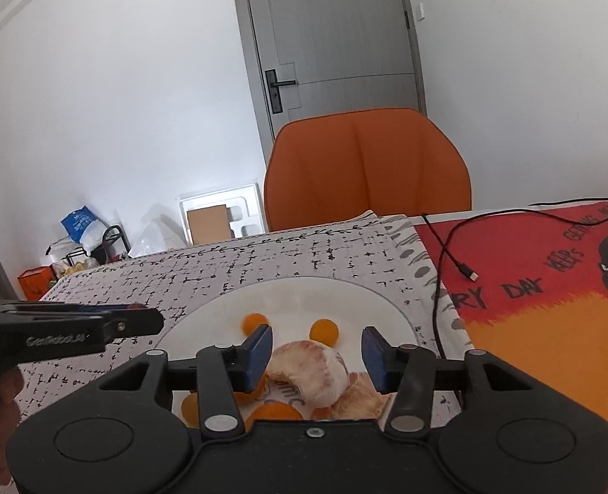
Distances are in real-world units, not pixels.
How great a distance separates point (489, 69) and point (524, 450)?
1151mm

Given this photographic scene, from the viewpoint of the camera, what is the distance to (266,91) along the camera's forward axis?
1.47 metres

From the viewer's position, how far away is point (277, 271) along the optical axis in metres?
0.38

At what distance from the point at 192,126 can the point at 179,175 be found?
11.47 inches

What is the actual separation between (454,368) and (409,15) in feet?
5.84

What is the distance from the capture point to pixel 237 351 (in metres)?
0.10

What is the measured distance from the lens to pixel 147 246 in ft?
5.26

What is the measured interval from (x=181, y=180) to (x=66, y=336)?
1739mm

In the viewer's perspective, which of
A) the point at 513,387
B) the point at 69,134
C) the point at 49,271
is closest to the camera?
the point at 513,387

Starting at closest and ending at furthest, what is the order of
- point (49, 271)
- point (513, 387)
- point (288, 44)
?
point (513, 387)
point (288, 44)
point (49, 271)

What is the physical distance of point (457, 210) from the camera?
65.9 cm

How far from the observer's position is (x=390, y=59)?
1388 mm

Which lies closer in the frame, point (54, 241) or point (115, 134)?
point (115, 134)

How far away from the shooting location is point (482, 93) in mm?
901

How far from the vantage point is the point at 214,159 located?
1638 mm

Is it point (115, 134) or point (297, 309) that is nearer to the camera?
point (297, 309)

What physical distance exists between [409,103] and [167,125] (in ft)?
4.30

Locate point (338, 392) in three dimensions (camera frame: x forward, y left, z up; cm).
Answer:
(17.4, -2.0, -8.6)

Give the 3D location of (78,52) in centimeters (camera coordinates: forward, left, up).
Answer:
(129.2, 139.0, 120.0)

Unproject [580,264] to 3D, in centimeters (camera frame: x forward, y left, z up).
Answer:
(28.1, -34.1, -1.9)

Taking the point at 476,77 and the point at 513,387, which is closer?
the point at 513,387

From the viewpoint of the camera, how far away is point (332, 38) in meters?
1.35

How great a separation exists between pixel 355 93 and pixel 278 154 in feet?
3.40
